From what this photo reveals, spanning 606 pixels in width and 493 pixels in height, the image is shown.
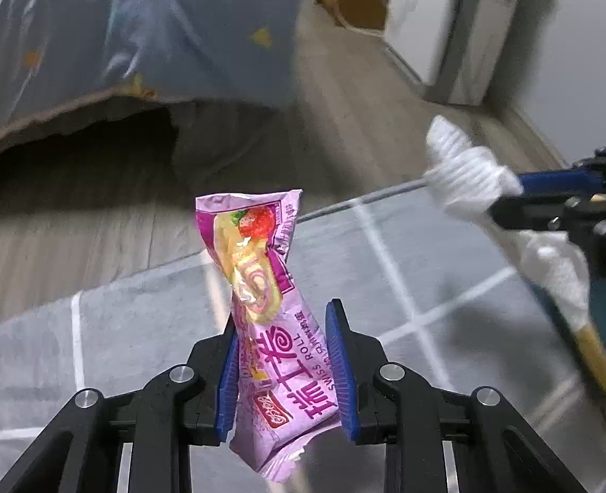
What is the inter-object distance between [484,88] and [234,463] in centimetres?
108.7

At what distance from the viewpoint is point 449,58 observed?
0.718 m

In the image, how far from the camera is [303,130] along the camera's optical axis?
0.709 metres

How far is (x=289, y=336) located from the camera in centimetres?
11.0

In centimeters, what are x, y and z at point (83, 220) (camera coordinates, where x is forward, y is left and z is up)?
(52.7, 42.9, 4.7)

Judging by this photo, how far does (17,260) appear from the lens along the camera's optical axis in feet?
1.508

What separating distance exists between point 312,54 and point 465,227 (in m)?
0.946

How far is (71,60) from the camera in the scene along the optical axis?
351mm

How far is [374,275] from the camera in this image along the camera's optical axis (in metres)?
0.242

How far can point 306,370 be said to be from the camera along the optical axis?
0.108m

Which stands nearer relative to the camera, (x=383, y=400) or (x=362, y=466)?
(x=383, y=400)

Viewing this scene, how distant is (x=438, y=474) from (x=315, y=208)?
0.546 metres

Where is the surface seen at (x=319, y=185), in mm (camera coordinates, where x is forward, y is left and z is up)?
(611, -32, 115)

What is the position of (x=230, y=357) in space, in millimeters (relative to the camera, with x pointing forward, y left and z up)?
(88, 20, -32)

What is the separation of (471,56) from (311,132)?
1.775 ft

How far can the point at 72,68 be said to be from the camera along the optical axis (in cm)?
35.9

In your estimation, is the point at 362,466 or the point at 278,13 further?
the point at 278,13

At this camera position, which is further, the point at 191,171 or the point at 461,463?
the point at 191,171

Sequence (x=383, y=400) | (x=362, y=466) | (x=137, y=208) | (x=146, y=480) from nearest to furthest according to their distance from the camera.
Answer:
(x=146, y=480) → (x=383, y=400) → (x=362, y=466) → (x=137, y=208)

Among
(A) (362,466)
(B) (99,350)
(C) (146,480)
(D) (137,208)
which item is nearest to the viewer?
(C) (146,480)

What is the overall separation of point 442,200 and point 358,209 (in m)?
0.131

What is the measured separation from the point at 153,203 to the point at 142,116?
33.1 cm

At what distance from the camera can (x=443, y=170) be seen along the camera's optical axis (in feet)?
0.470
